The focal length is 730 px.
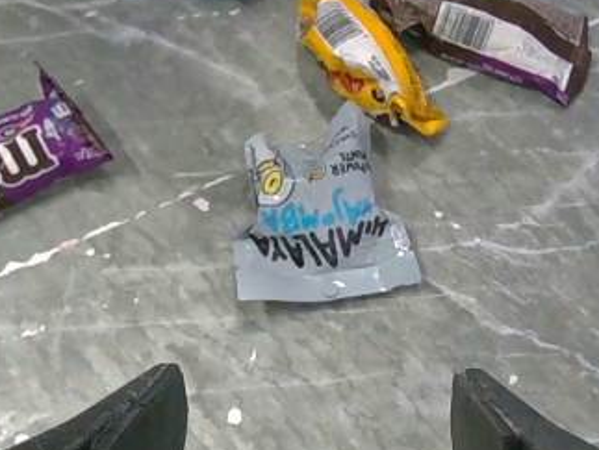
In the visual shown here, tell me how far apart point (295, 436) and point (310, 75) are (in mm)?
203

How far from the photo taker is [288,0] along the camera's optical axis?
445 millimetres

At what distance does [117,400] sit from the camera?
120mm

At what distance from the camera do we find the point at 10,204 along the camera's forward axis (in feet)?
1.235

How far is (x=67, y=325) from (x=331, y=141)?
156mm

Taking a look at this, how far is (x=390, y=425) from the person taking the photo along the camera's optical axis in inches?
12.81

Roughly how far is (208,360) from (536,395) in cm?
15.5

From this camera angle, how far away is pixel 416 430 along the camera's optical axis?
32.4 centimetres

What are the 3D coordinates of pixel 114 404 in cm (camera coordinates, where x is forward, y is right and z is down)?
(11.7, -3.0, 2.9)

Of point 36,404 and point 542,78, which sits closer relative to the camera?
point 36,404

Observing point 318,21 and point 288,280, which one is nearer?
point 288,280

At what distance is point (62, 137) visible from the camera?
371mm

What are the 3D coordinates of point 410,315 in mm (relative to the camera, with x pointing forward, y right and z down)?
(350, 54, 44)

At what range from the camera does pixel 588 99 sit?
409 mm

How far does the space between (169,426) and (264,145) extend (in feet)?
0.817

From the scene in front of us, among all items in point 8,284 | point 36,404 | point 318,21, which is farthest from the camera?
point 318,21

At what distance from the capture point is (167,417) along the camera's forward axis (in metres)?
0.130

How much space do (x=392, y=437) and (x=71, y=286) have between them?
17.1 centimetres

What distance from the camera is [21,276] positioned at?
0.364m

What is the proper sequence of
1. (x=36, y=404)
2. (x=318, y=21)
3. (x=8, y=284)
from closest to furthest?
(x=36, y=404), (x=8, y=284), (x=318, y=21)

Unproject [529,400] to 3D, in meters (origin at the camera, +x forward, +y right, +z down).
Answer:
(0.329, 0.108, 0.082)

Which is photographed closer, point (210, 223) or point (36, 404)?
point (36, 404)

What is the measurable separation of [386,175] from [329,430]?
13.9 centimetres
